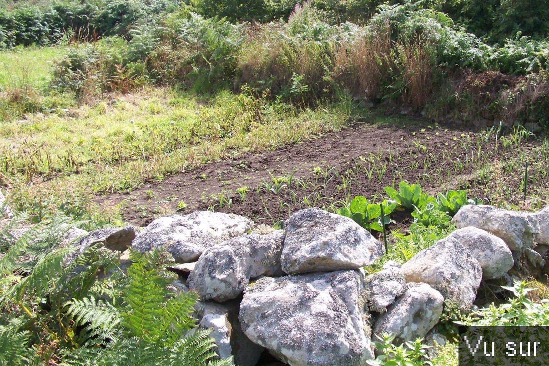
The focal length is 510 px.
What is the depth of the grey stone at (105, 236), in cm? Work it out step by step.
Edge pixels: (79, 243), (135, 237)
Real size ~ 37.4 cm
Size in the image = sqrt((135 - 79)**2 + (243 - 237)**2) = 56 px
Depth = focal length * real size / size in the image = 510 * 37.4 / 56 = 340.6 cm
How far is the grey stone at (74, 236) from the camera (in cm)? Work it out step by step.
Edge pixels: (64, 243), (83, 229)
Real size ~ 16.6 cm
Size in the image = sqrt((83 - 64)**2 + (243 - 229)**2) = 24 px
Depth = focal length * real size / size in the image = 510 * 16.6 / 24 = 352.8 cm
